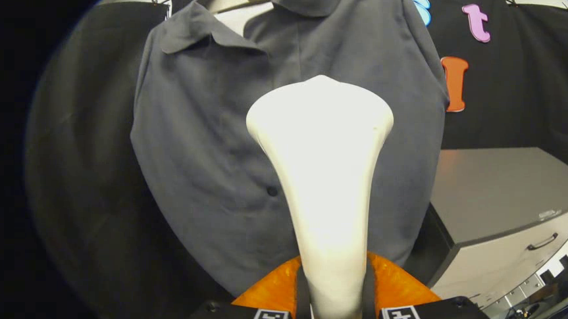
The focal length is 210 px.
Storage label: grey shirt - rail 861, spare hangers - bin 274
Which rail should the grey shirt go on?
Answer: Rail 861
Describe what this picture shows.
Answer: A smooth white object with a flared end is held up in front of a hanging dark grey shirt, with a grey cabinet and colourful letters off to the right.
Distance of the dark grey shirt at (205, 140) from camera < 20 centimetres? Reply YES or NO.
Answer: NO
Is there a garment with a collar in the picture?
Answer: Yes, there is.
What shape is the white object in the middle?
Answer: It is long and narrow, widening to a rounded, flared end at the top.
